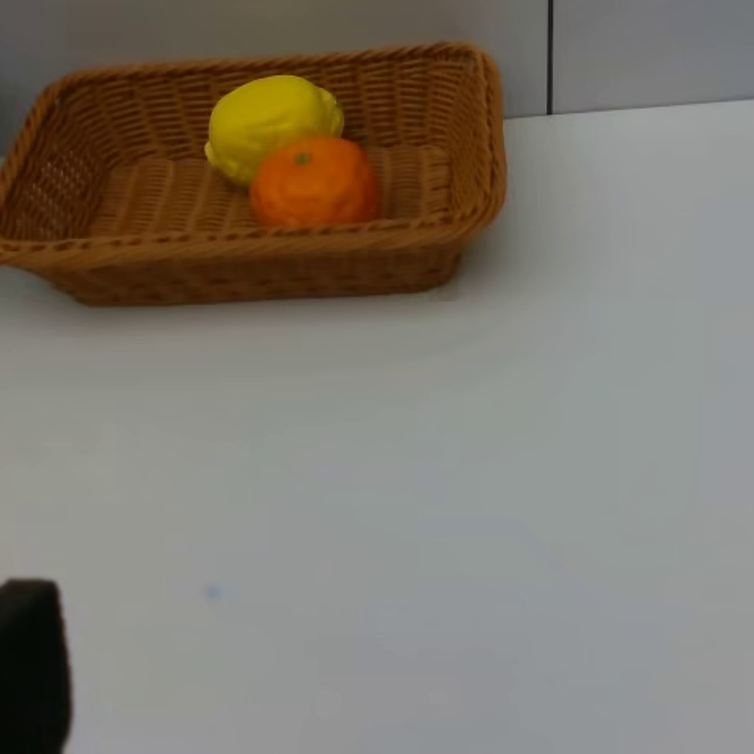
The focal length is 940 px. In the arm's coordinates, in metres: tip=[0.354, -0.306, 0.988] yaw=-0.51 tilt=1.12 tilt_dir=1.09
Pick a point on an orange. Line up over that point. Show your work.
Orange: pixel (314, 181)
Where the gripper would land: below the picture
Error right in the picture ≈ -0.073 m
Error up in the picture ≈ 0.380 m
Picture right, in the arm's axes = (cos(yaw), sin(yaw)) = (cos(-0.51), sin(-0.51)) = (0.873, -0.488)
Picture up, in the arm's axes = (-sin(yaw), cos(yaw)) = (0.488, 0.873)
Move = error right * picture right + error up * picture up = -0.073 * (0.873, -0.488) + 0.380 * (0.488, 0.873) = (0.122, 0.367) m
Target = tip + move = (0.354, -0.306) + (0.122, 0.367) = (0.476, 0.061) m
Length of the move = sqrt(0.122^2 + 0.367^2) = 0.387 m
Lined up already (within 0.02 m)? 0.387 >= 0.02, so no
